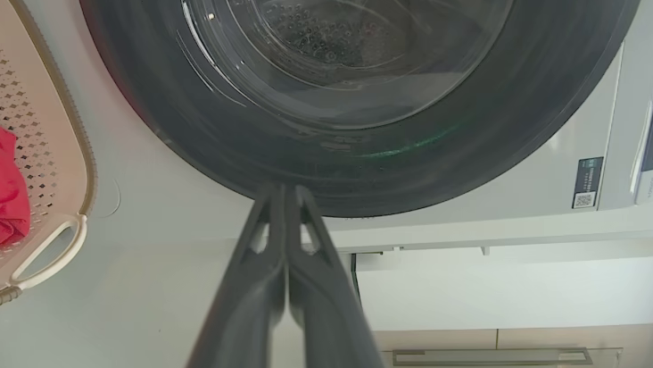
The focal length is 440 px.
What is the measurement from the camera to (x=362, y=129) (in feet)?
1.56

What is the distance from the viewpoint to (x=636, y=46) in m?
0.42

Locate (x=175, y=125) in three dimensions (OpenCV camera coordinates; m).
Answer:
(-0.160, -0.062, 0.450)

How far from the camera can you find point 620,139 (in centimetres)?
48.2

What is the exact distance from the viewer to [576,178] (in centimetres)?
51.2

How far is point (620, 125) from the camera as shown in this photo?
47.3cm

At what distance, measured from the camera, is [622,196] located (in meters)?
0.52

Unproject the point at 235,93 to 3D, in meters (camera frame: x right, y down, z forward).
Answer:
(-0.098, -0.098, 0.465)

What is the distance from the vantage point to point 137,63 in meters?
0.42

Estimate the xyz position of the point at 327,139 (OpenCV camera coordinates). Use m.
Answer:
(0.003, -0.048, 0.481)

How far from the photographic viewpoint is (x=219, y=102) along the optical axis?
18.06 inches

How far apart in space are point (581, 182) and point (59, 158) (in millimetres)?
585

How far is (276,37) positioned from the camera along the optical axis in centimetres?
46.2
